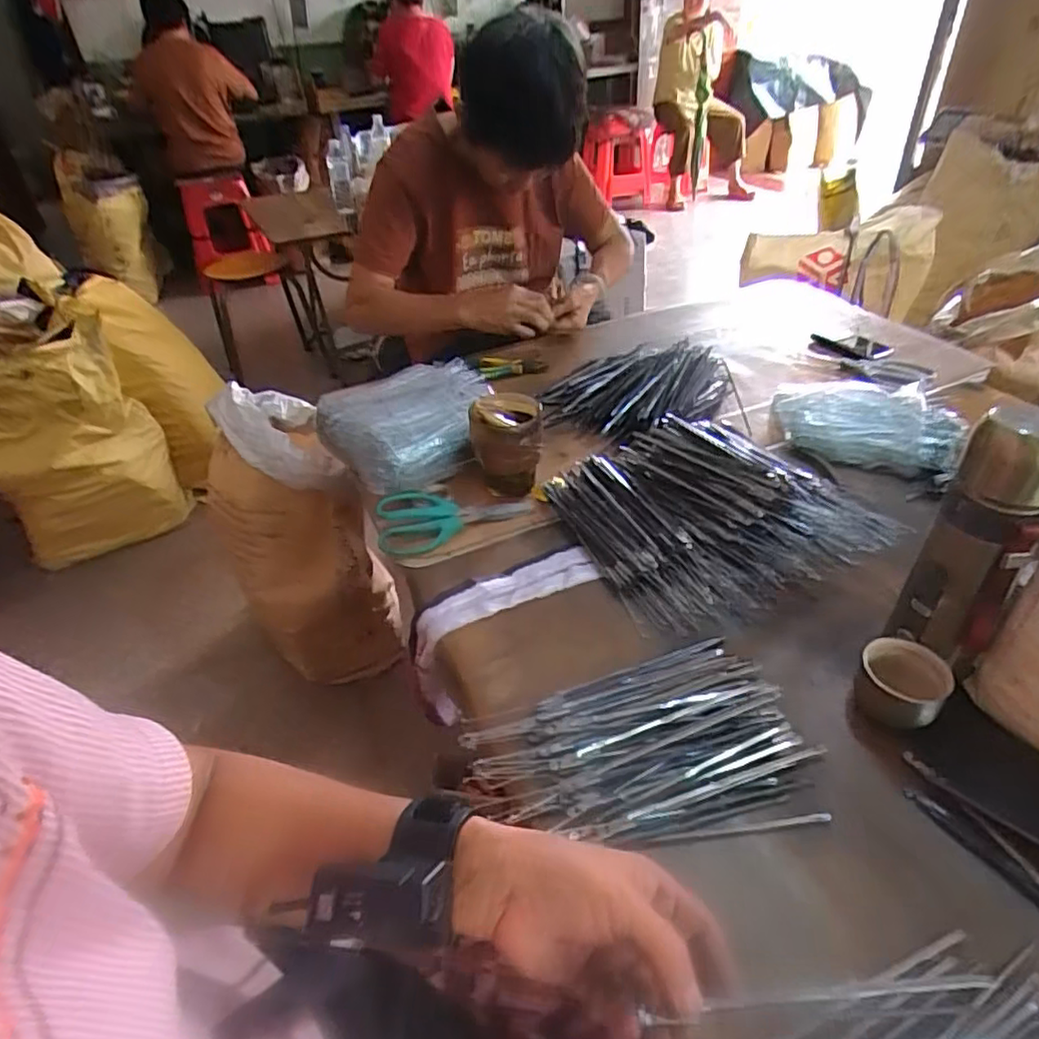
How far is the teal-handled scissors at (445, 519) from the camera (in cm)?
75.4
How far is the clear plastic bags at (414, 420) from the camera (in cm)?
85.1
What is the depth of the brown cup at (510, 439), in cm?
78.2
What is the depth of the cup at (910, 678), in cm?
52.0
